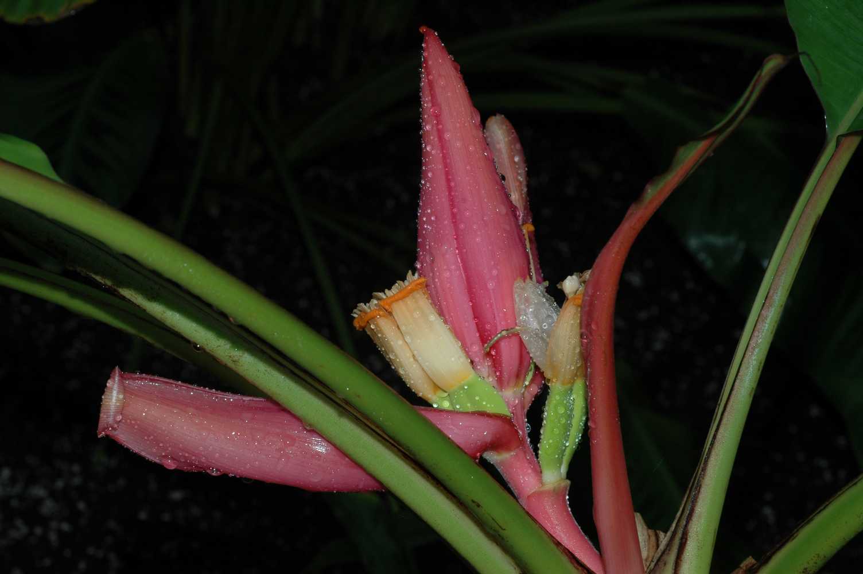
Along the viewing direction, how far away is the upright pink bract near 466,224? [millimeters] 411 mm.
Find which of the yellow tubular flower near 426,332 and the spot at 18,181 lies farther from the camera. The yellow tubular flower near 426,332.
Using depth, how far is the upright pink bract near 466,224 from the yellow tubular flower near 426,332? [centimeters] 3.8 cm.
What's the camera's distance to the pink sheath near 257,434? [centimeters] 38.9 cm.
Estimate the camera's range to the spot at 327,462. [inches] 15.4 in.
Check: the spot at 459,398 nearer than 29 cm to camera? No.
